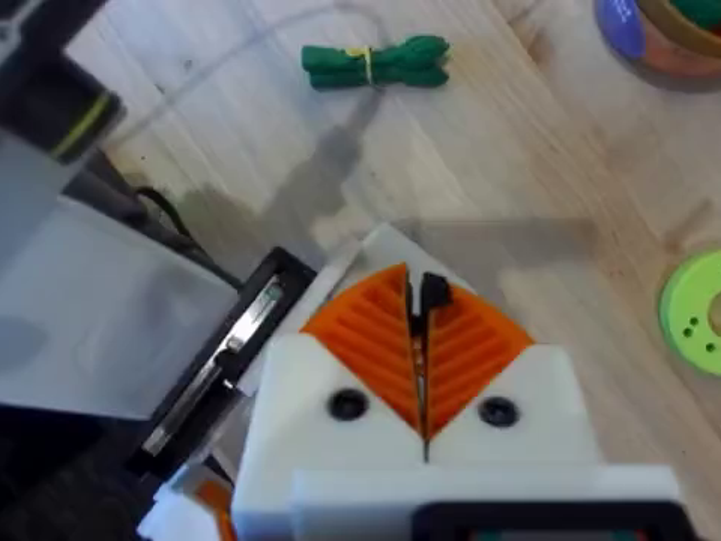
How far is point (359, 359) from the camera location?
0.160 metres

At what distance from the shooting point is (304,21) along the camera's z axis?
0.389 metres

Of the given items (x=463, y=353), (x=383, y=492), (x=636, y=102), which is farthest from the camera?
(x=636, y=102)

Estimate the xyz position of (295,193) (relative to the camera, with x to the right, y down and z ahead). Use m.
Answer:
(-0.046, -0.056, 0.399)

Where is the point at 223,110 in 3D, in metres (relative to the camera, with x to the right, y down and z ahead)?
(-0.097, -0.114, 0.400)

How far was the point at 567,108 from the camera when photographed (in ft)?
1.225

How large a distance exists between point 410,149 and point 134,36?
211mm

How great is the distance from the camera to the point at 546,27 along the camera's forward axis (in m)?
0.371

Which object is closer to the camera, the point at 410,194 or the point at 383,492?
the point at 383,492

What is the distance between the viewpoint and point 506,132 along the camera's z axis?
1.244ft

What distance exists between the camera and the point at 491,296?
390 millimetres

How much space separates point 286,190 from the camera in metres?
0.400

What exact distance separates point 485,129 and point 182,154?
0.217 meters

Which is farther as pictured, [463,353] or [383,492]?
[463,353]

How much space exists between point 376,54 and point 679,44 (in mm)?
184

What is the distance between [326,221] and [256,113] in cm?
9.1

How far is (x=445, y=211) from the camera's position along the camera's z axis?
1.274ft

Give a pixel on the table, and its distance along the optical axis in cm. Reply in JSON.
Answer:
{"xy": [556, 179], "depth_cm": 37.8}
